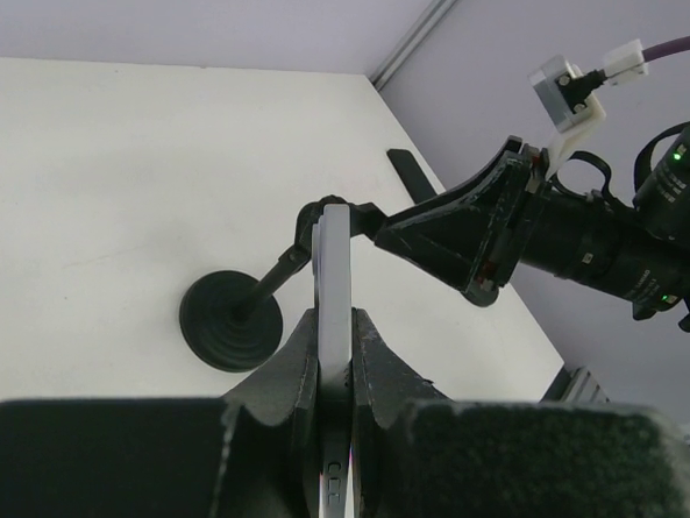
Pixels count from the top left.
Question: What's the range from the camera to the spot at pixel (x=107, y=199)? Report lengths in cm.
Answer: The spot at pixel (x=107, y=199) is at a depth of 47.0 cm.

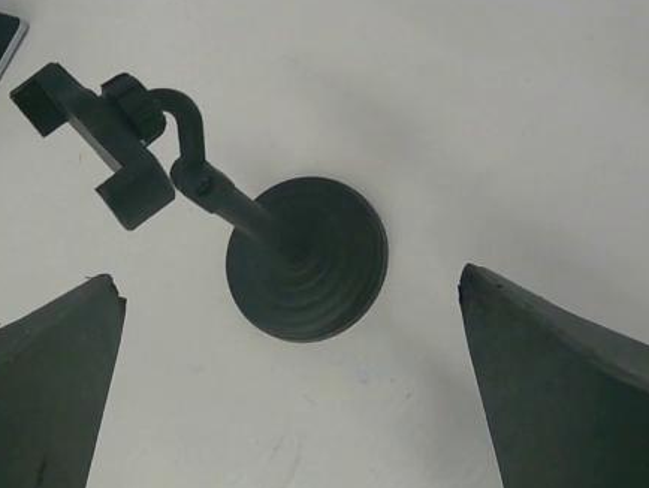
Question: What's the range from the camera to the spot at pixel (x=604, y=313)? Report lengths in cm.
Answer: The spot at pixel (x=604, y=313) is at a depth of 33.0 cm.

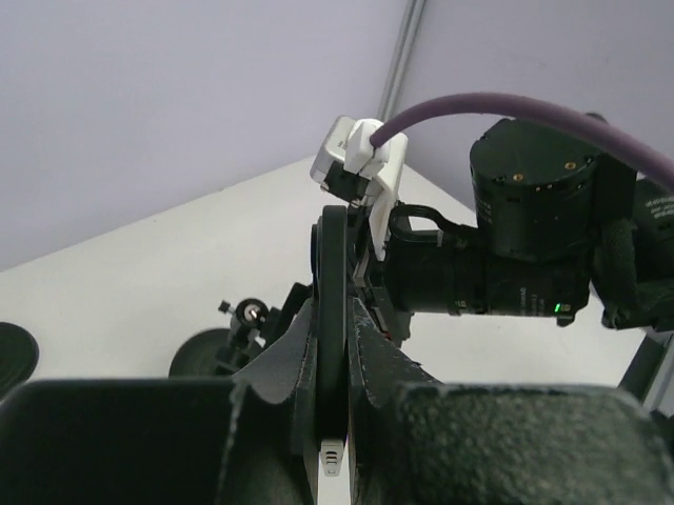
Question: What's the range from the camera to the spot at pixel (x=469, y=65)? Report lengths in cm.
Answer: The spot at pixel (x=469, y=65) is at a depth of 80.2 cm.

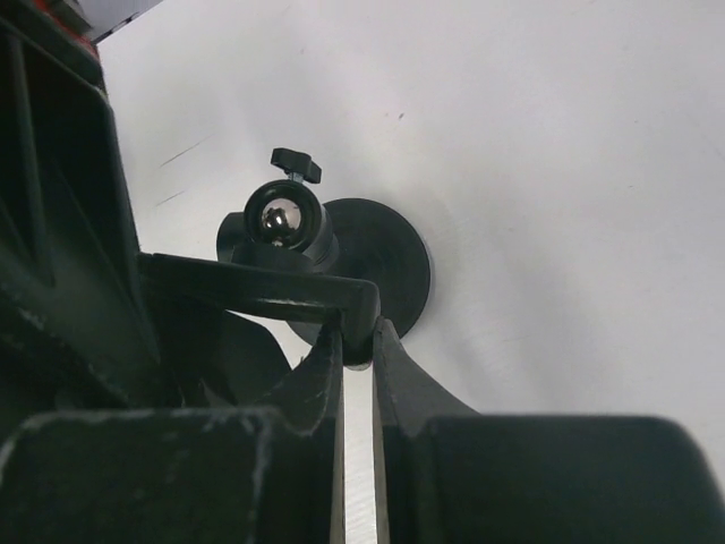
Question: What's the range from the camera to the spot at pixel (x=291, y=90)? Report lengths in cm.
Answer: The spot at pixel (x=291, y=90) is at a depth of 40.9 cm.

